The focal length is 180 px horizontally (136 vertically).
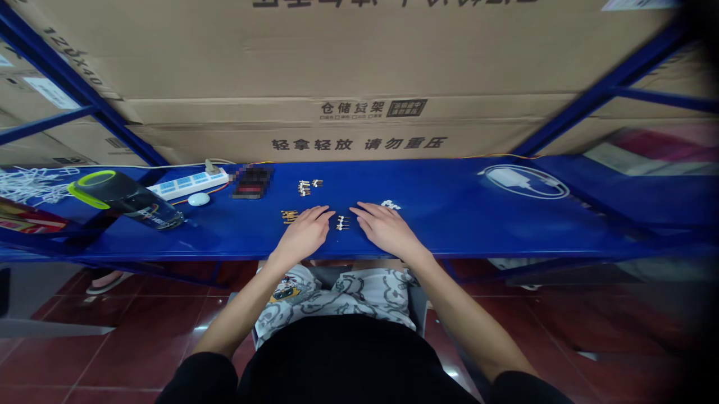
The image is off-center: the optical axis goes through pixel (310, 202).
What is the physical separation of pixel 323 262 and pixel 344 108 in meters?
0.86

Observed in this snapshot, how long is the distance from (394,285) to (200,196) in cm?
60.9

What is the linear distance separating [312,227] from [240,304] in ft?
0.67

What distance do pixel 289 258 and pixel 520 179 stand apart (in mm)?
629

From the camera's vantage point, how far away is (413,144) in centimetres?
51.6

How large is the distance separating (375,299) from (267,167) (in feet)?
1.91

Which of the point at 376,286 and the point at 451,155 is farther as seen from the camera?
the point at 451,155

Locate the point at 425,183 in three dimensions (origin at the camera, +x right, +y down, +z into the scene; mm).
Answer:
(363, -81, 562)

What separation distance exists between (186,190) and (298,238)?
36.8 centimetres

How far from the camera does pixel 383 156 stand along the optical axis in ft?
1.84

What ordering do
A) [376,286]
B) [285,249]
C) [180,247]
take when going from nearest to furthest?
[285,249] → [180,247] → [376,286]

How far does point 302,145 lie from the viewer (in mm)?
513

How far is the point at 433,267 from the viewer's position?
0.30 metres

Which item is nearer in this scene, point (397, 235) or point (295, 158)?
point (397, 235)

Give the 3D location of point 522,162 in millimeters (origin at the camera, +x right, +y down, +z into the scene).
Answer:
(645, -163, 544)

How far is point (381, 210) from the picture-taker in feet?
1.23

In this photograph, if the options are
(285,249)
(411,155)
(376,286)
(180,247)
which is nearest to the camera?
(285,249)

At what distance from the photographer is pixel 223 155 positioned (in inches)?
22.02

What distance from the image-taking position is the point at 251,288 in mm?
303

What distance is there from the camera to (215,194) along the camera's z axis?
18.73 inches

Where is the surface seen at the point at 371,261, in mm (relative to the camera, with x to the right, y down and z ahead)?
(192, 243, 554)

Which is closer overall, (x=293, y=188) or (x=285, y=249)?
(x=285, y=249)

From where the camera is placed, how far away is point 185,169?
589 mm
